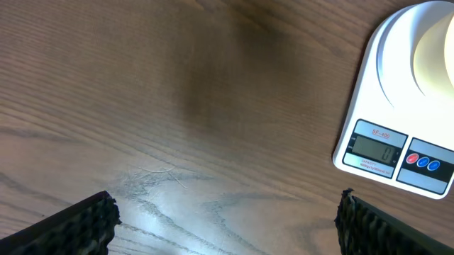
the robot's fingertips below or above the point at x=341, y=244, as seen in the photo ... above
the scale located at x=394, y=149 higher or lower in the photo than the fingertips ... higher
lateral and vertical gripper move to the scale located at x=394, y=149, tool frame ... 19.3cm right, then 6.7cm down
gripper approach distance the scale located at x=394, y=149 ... 15.7cm
